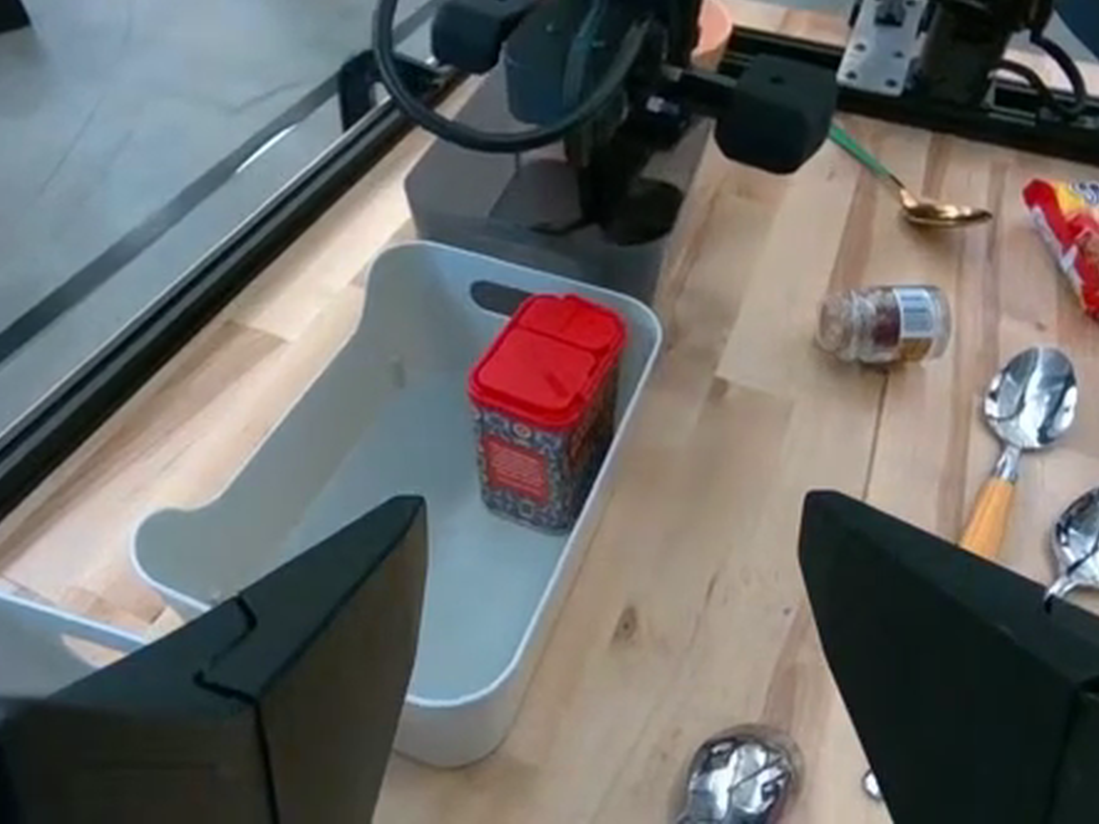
[request] Identify the one closer to the camera: the white bin @ (370, 443) or the red-lidded box.
1. the white bin
2. the red-lidded box
[reply] 2
[request] What is the Euclidean distance between the red-lidded box @ (542, 388) and the white bin @ (370, 443)?
1. 12.3 centimetres
2. 4.3 centimetres
3. 7.3 centimetres
[reply] 1
[request] Report the longest visible dimension of the red-lidded box.
1. 21.0 centimetres
2. 9.9 centimetres
[reply] 2
